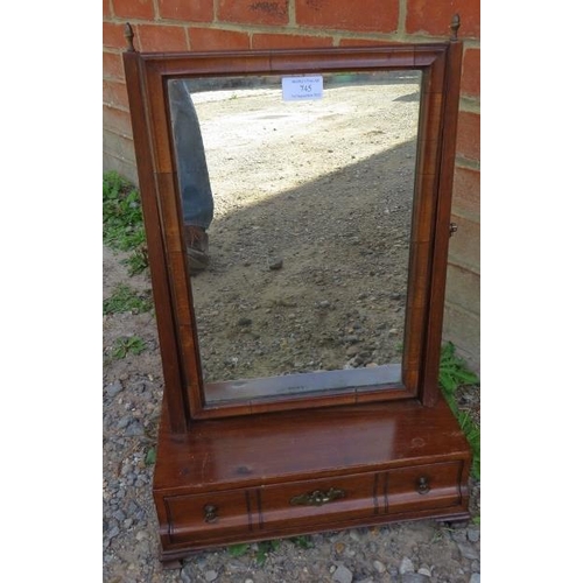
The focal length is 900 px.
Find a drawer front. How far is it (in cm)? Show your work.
Location: (311, 504)
Endpoints: (169, 522), (458, 483)
Size in pixels = √((458 - 169)² + (522 - 483)²) = 292 px
Actual size ≈ 35.7 cm
Distance from the camera = focal length · actual size / size in pixels = 900 · 35.7 / 292 = 110.0 cm
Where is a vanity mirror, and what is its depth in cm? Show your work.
Location: (301, 288)
Endpoints: (296, 50), (301, 531)
Size in pixels = √((301 - 296)² + (531 - 50)²) = 481 px
Actual size ≈ 58.5 cm
Distance from the camera = focal length · actual size / size in pixels = 900 · 58.5 / 481 = 109.5 cm
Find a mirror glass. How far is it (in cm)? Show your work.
Location: (296, 227)
Endpoints: (296, 76), (296, 393)
Size in pixels = 393 - 76 = 317 px
Actual size ≈ 38.8 cm
Distance from the camera = focal length · actual size / size in pixels = 900 · 38.8 / 317 = 110.2 cm
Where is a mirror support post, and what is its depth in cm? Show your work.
Location: (155, 243)
Endpoints: (131, 47), (180, 432)
Size in pixels = √((180 - 131)² + (432 - 47)²) = 388 px
Actual size ≈ 44.7 cm
Distance from the camera = focal length · actual size / size in pixels = 900 · 44.7 / 388 = 103.7 cm
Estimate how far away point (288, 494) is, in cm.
109.1
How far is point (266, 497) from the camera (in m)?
1.088
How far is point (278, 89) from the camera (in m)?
0.999
